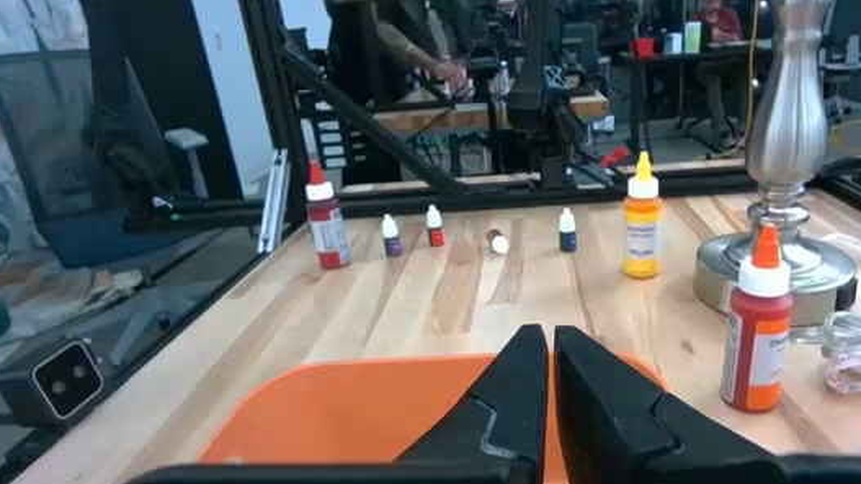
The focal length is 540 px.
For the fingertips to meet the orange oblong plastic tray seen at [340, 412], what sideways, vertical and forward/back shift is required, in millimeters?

99 to the left, then 117 down, then 140 forward

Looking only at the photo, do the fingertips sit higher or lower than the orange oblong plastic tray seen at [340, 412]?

Higher.

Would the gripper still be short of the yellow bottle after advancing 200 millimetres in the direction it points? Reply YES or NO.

YES.

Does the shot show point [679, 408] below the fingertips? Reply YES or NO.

YES.

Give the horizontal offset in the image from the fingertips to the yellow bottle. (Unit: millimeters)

113 to the right

